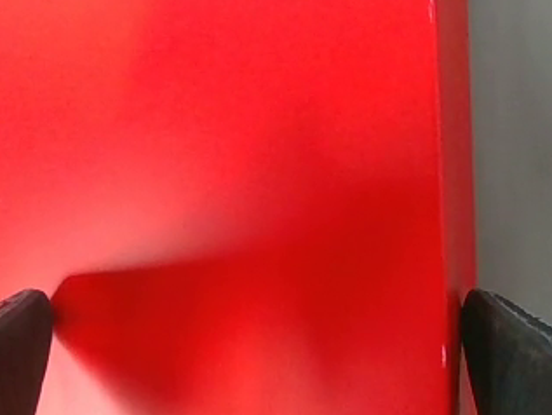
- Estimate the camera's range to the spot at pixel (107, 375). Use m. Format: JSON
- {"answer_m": 0.142}
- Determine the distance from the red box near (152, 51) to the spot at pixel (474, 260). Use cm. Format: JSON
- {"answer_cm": 9.3}
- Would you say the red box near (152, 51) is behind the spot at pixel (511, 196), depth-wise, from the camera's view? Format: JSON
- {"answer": false}
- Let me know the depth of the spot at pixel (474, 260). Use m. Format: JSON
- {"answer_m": 0.171}
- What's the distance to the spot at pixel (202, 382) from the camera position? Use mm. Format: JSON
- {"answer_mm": 135}
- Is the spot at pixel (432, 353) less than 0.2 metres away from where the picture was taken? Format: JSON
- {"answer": true}
